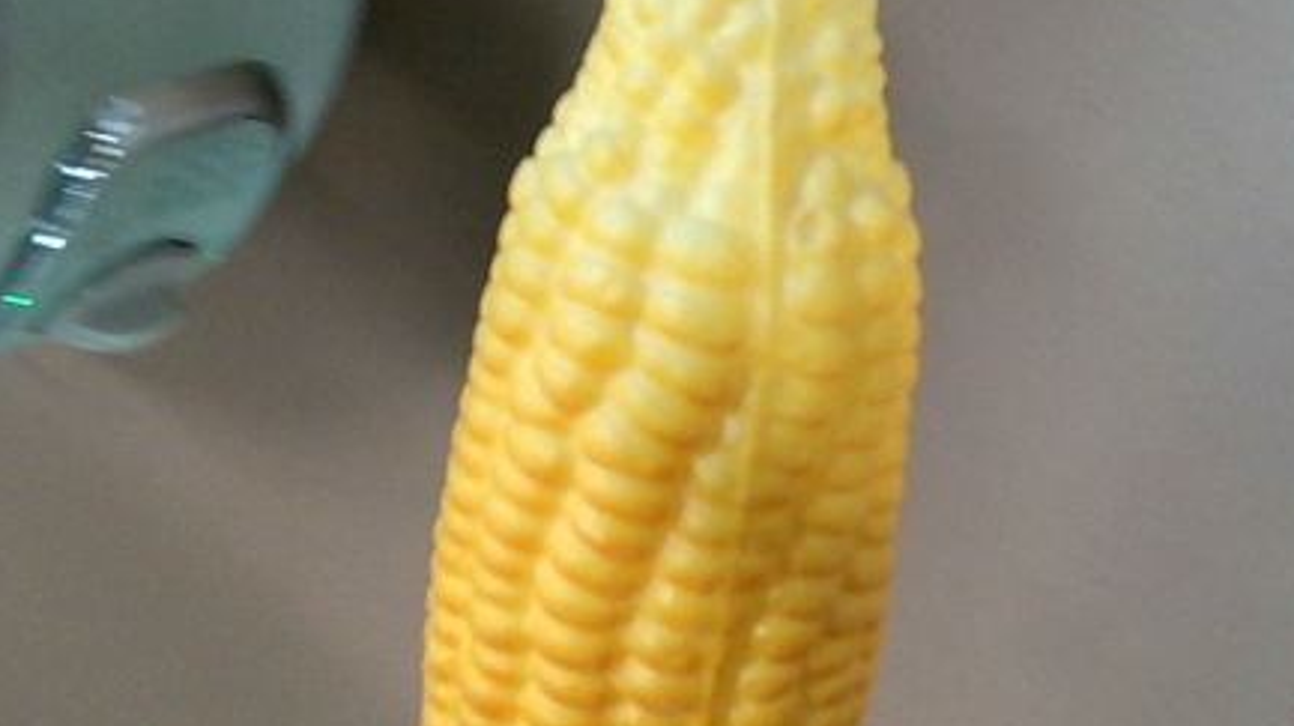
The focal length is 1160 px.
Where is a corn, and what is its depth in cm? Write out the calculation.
Location: (655, 616)
Edges: (471, 369), (903, 428)
Size in pixels = √((903 − 471)² + (428 − 369)²) = 436 px
Physical size ≈ 3.8 cm
Depth = focal length × physical size / size in pixels = 1160 × 3.8 / 436 = 10.1 cm
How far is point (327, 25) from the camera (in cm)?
29.0
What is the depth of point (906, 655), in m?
0.340
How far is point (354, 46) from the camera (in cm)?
32.4
